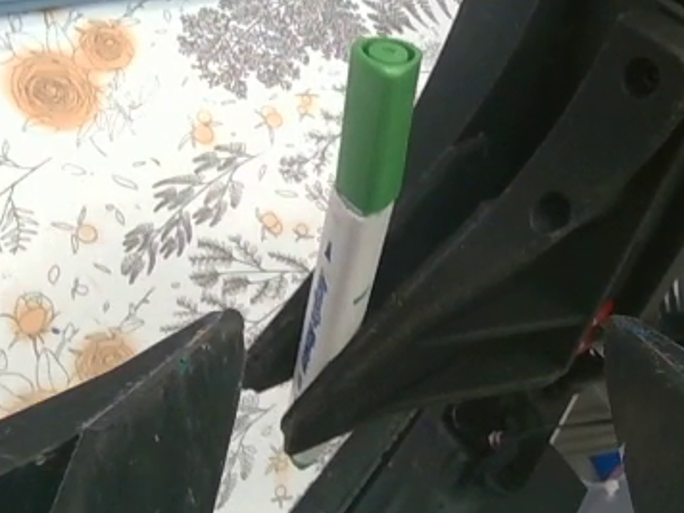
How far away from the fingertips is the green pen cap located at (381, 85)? 2.0 in.
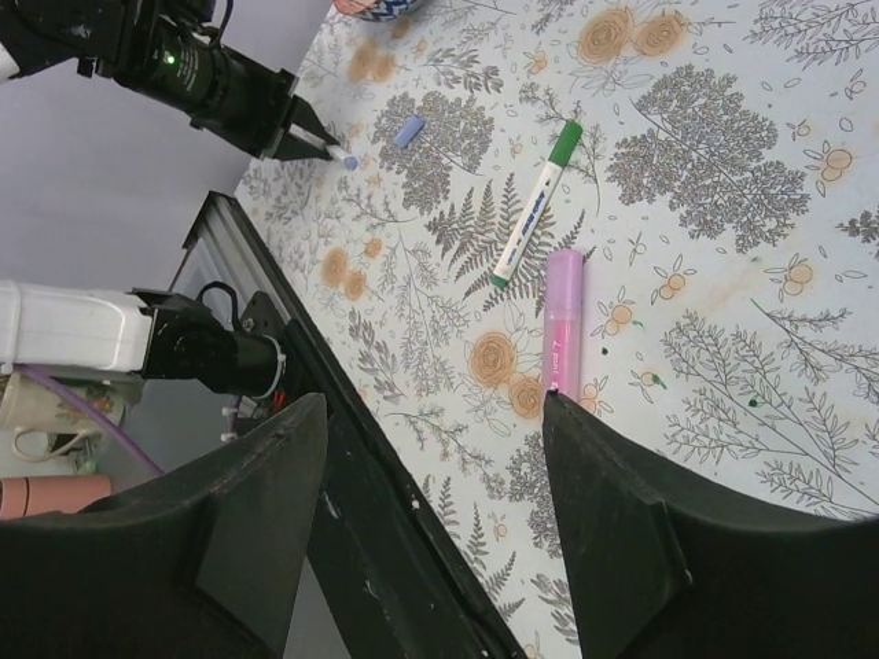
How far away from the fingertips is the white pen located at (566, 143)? 10.9 in.
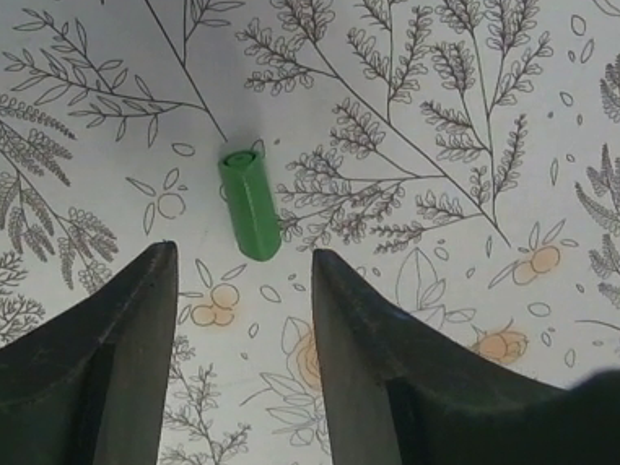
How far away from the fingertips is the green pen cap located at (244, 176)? 1.2 in.
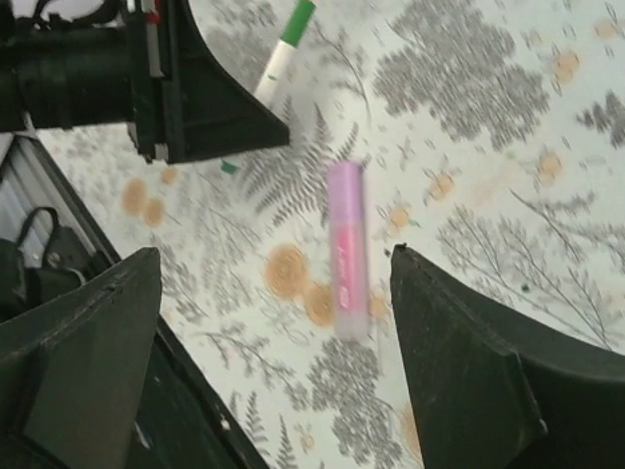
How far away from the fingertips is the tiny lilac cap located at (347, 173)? 8.3 in.
